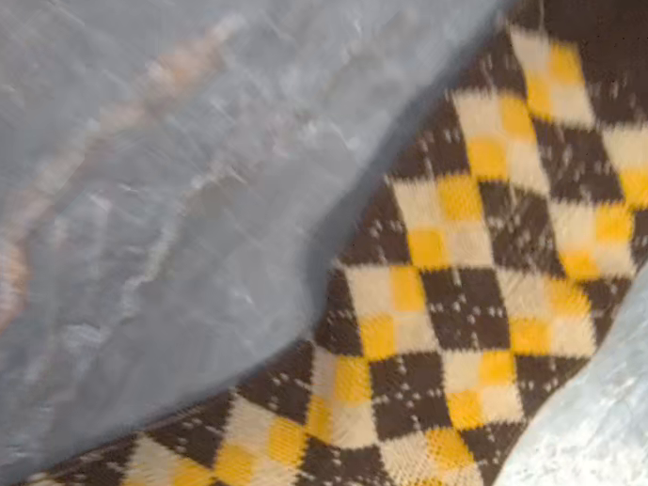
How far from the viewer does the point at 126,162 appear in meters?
0.193

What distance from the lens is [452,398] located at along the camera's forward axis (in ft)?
0.610

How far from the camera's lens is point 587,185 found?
0.198 metres

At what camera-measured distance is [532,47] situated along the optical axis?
0.203m

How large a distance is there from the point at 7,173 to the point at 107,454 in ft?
0.275

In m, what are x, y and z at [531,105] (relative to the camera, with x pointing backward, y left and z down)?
(-0.200, -0.062, -0.037)

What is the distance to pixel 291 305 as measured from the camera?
0.191 m

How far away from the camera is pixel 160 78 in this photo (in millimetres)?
197

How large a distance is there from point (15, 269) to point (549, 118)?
166mm

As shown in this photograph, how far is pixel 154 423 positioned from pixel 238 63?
105 mm

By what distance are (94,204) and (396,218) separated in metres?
0.090

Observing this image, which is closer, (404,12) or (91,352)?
(91,352)

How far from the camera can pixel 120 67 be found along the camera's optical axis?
7.73 inches

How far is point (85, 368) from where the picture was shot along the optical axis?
184 mm

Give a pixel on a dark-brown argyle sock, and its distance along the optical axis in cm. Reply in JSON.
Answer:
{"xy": [368, 396], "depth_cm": 18.3}

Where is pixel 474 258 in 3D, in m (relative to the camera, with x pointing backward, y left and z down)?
(-0.192, -0.045, 0.005)
